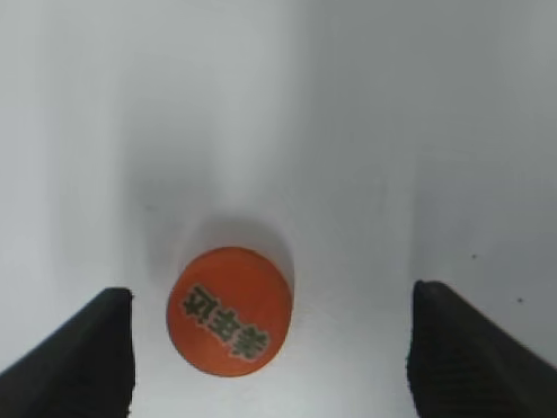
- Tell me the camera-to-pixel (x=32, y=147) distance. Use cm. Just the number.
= 13.1
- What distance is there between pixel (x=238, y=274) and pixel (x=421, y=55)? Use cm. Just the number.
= 6.1
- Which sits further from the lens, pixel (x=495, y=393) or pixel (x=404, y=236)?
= pixel (x=404, y=236)
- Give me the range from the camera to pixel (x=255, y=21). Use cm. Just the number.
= 12.1
